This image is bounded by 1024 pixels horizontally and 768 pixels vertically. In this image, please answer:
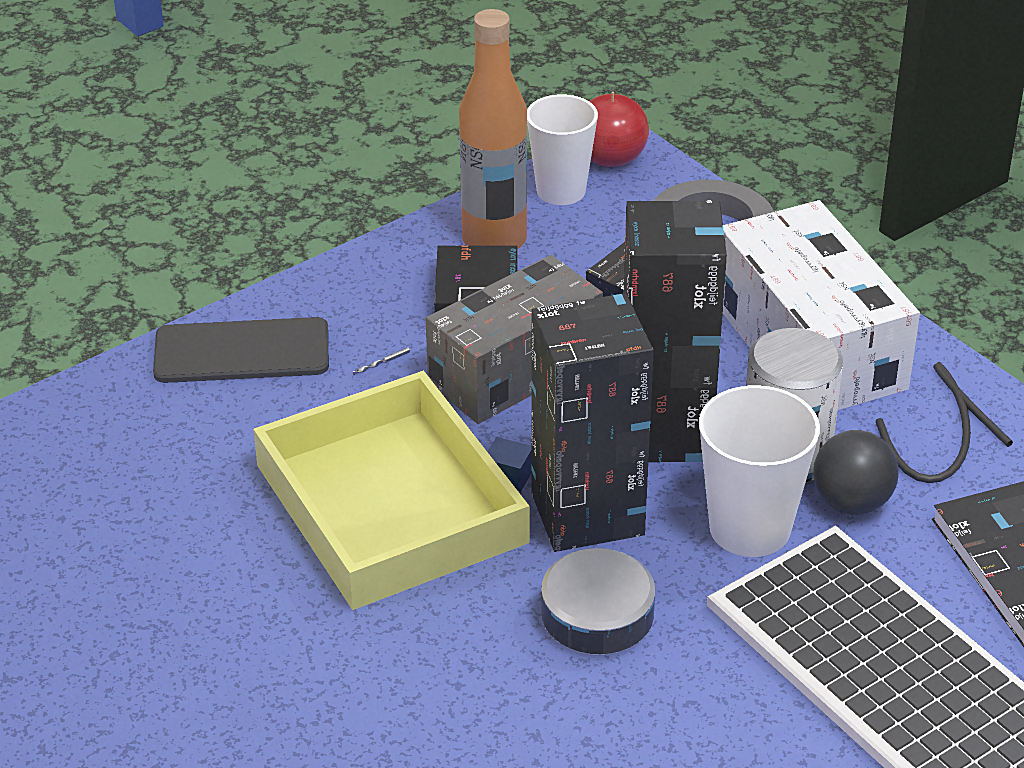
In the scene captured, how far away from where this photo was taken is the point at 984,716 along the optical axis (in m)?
1.594

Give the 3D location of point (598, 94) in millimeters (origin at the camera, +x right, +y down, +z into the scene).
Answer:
(144, -481, 3718)

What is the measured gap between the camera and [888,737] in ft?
5.184

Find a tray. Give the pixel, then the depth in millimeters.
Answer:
(391, 488), 1798 millimeters

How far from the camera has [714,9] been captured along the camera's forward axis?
3.921m

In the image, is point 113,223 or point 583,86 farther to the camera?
point 583,86

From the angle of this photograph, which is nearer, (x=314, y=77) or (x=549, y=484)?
(x=549, y=484)

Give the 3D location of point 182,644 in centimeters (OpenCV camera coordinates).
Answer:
(-24.7, 19.5, 167.4)

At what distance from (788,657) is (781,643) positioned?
1.2 centimetres

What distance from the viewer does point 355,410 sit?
1.830 metres

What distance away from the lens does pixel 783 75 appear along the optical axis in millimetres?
3759

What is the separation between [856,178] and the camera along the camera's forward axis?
139.07 inches

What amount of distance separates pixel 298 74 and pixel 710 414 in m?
2.185

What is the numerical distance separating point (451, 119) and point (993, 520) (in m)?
2.047

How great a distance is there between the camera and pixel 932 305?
3.288m

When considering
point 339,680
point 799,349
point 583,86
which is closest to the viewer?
point 339,680

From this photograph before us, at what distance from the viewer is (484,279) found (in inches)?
77.34

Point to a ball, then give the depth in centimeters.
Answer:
(856,472), 173.2 centimeters

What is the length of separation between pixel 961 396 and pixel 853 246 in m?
0.156
